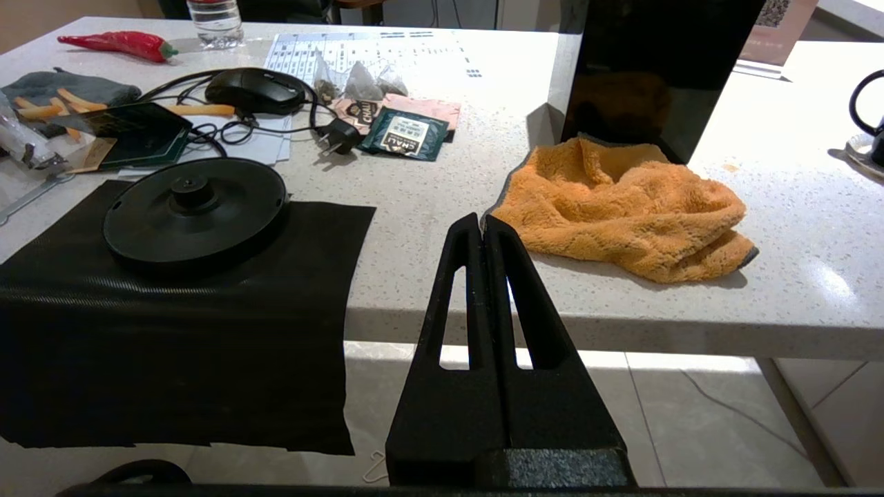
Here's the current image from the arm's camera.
If the black mouse seen at (259, 90) is dragged toward the dark green packet seen at (406, 133), which side of the black mouse seen at (259, 90) trails, right or left?
a) right
b) left
b
Is the x-value of the black mouse seen at (259, 90) larger than that of the dark green packet seen at (406, 133) in the image?
a) no
b) yes
a
